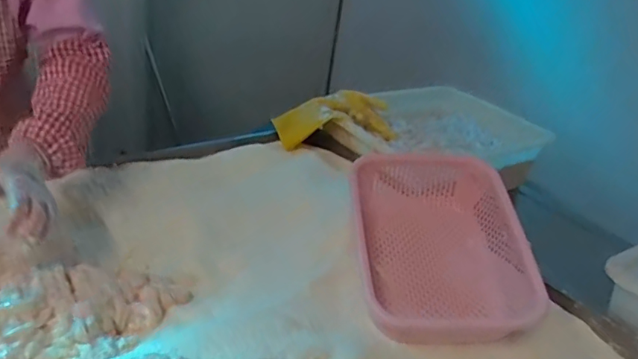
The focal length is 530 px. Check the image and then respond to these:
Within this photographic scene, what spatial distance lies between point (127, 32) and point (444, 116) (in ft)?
3.613

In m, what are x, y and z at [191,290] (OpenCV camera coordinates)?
(-0.183, 0.159, 0.753)

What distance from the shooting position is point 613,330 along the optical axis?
803mm

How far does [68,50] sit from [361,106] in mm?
682

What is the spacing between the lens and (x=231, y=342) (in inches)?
24.39

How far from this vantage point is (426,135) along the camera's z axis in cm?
152.5

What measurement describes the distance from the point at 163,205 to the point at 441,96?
86.4 cm

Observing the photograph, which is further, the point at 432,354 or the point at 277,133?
the point at 277,133

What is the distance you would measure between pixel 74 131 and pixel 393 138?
765mm

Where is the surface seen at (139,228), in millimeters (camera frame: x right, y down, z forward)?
(-305, 83, 892)

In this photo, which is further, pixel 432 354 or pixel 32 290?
pixel 432 354

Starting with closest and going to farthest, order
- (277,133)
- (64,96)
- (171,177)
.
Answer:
1. (64,96)
2. (171,177)
3. (277,133)

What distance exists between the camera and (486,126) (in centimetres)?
142.4

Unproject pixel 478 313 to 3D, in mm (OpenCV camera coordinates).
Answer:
(240, 202, 787)

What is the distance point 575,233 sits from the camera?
44.36 inches

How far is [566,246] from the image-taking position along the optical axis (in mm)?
1108

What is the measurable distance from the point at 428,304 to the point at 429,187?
0.240m

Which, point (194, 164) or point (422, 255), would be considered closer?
point (422, 255)

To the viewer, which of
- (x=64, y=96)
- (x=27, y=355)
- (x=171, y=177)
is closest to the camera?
(x=27, y=355)

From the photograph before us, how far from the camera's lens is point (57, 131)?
0.763 meters

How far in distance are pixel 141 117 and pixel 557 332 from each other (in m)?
1.565

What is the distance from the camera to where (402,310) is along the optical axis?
810 mm

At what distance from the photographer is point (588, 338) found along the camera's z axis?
0.812 metres
